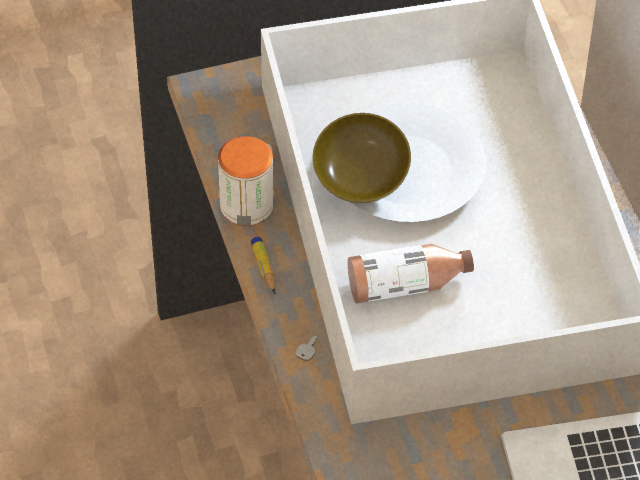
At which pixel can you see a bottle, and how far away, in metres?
[405, 271], 2.952 metres

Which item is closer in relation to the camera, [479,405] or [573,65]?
[479,405]

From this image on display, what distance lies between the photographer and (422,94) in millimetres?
3224

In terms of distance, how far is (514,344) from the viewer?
2808 mm

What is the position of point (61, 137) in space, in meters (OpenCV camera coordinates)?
(-0.490, -0.194, 4.221)

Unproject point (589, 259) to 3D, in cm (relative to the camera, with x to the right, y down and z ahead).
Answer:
(36.7, 2.7, 303.8)

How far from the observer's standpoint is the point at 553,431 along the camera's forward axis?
285.3 centimetres

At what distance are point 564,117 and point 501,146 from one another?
10.7 cm

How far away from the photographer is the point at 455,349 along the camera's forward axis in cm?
279.9

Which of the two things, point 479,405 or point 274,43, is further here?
point 274,43

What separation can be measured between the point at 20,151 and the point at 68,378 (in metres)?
0.535

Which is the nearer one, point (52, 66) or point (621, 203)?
point (621, 203)

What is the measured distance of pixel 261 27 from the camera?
135.99 inches

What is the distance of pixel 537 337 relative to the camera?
2812 millimetres

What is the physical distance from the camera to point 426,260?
9.703ft

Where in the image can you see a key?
[306,350]

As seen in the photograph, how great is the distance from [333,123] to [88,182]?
115.9cm

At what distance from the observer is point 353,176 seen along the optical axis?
309.2 cm

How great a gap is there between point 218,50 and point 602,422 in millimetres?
956
